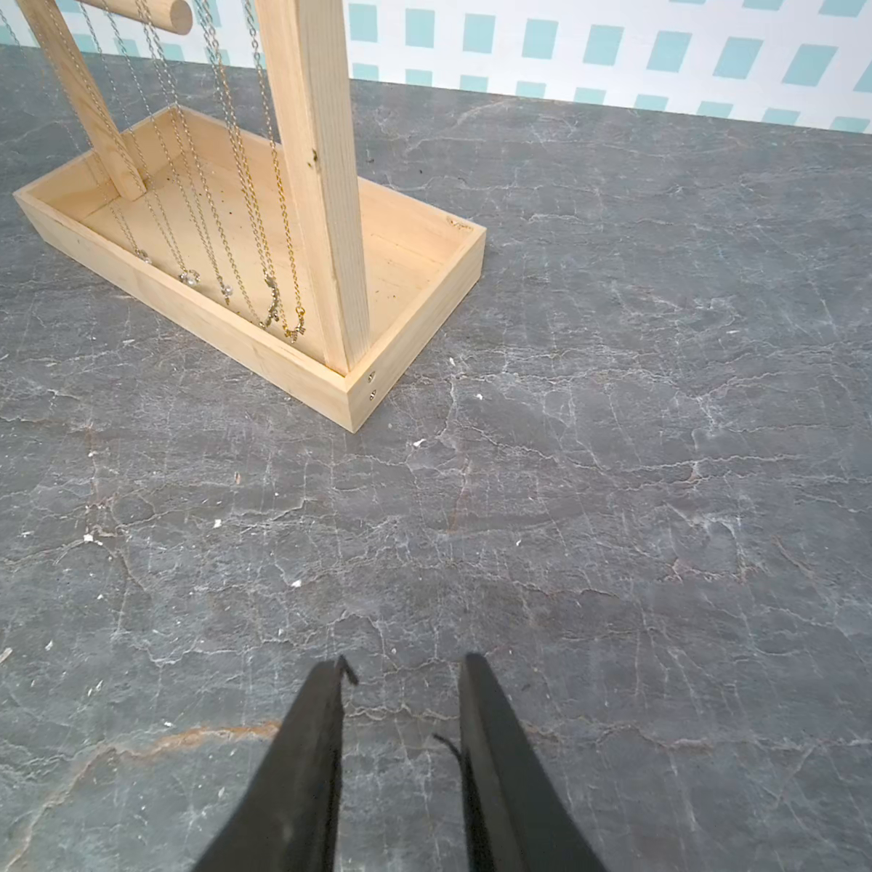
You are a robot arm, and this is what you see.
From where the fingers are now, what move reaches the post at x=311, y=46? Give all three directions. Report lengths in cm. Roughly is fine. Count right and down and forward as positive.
-3, -12, 12

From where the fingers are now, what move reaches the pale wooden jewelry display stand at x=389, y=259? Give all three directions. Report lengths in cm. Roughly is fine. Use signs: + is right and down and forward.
-1, -3, 31

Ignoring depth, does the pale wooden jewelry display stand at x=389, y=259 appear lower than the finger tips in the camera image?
no

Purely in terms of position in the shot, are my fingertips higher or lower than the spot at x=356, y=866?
higher

